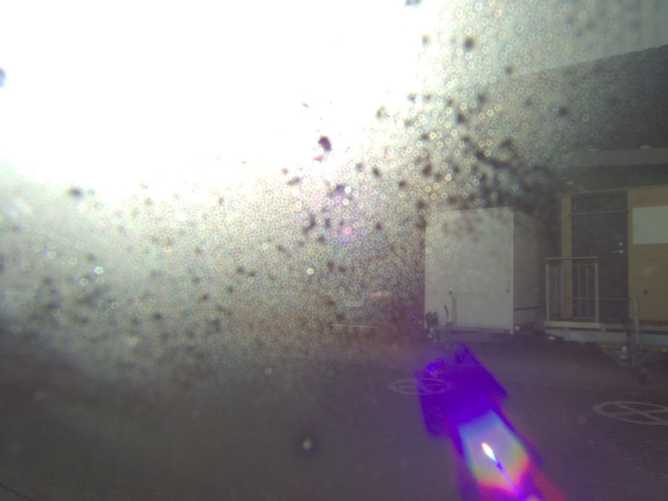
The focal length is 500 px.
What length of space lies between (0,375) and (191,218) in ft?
70.3

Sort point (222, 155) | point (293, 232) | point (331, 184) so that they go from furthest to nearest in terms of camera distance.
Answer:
point (293, 232) > point (331, 184) > point (222, 155)

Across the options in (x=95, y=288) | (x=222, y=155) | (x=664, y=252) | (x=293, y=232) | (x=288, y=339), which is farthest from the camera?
(x=293, y=232)

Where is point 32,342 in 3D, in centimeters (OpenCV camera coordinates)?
(-638, 190, 1118)

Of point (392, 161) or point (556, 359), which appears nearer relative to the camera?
point (556, 359)

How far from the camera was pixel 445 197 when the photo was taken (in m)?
19.9

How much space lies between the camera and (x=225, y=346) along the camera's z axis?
9936 mm

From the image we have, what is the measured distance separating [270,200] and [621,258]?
681 inches

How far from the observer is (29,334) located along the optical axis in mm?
12607

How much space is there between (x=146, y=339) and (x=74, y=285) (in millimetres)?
5942

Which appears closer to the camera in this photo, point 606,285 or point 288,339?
point 606,285

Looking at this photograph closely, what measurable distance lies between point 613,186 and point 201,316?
10.2m

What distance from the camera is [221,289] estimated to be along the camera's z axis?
1394cm

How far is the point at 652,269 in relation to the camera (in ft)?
23.3

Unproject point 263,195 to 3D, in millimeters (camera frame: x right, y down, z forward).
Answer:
(-2913, -2234, 21312)

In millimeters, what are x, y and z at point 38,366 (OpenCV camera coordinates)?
(-4614, 1762, 8215)

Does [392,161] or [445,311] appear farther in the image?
[392,161]

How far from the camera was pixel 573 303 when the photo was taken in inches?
304

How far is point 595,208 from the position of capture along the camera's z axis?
7646mm

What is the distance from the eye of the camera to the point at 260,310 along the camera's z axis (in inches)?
485

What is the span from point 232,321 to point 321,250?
39.6 ft

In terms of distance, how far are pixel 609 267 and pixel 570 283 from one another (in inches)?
25.1

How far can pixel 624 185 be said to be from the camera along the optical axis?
7.38 metres
